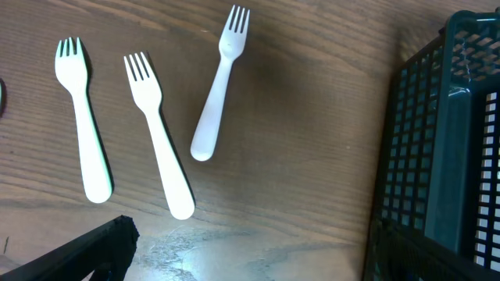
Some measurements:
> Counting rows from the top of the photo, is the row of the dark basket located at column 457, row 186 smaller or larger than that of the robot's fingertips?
The row number is smaller for the dark basket located at column 457, row 186.
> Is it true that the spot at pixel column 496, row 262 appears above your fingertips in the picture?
No.
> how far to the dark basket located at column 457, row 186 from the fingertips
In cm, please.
About 29.2 cm straight-line.
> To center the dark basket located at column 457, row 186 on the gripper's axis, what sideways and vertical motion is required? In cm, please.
Shift 22.7 cm to the right and 9.5 cm down.
